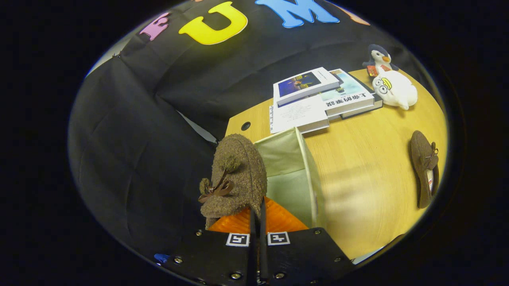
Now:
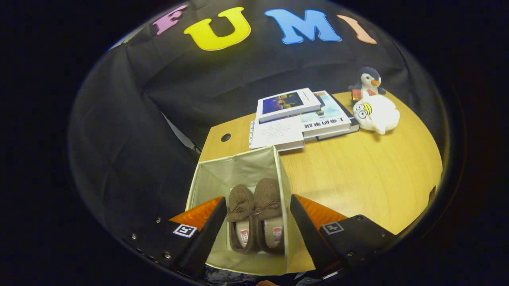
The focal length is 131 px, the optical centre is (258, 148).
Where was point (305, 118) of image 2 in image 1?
[326, 96]
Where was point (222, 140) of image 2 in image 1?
[243, 128]
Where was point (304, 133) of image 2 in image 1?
[327, 112]
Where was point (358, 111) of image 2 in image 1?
[378, 86]
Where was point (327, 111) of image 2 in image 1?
[347, 87]
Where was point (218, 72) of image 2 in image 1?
[226, 63]
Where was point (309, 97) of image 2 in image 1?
[326, 75]
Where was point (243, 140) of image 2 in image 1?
[264, 127]
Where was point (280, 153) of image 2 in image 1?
[304, 135]
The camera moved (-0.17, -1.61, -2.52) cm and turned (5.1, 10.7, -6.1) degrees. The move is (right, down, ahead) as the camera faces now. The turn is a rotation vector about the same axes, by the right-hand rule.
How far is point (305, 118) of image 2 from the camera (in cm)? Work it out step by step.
Same point in image 1: (326, 96)
Lens distortion: too large to triangulate
Depth ≈ 41.1 cm
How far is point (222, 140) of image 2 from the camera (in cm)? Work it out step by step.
Same point in image 1: (243, 128)
Lens distortion: small
Corrected for the turn = (243, 128) rotated by (-5.1, -10.7, 6.1) degrees = (219, 136)
Shift in y = 136 - 140 = -4 px, too small to triangulate
Depth ≈ 64.6 cm
